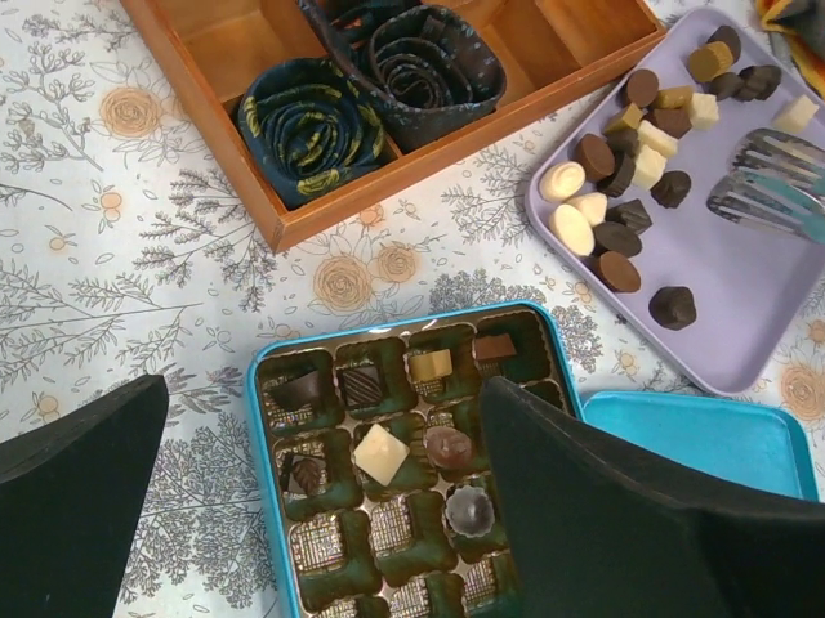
**Which way should the camera turn, right or left, for the wooden divided box seen at <566, 44> to still be visible after whatever is at the centre of the current view has left the frame?**
right

**If you slide a sheet of paper up over the printed photo from its bottom edge, which of the chocolate seen at <672, 308> or the blue lid seen at <736, 440> gets hidden first?**
the blue lid

**Swiping the blue lid seen at <736, 440> toward the gripper: left or right, from the camera's view?**
left

**Were the photo printed and hung upside down on a wall, which of the chocolate seen at <672, 308> or the blue lid seen at <736, 440> would be seen nearer the ceiling?**
the blue lid

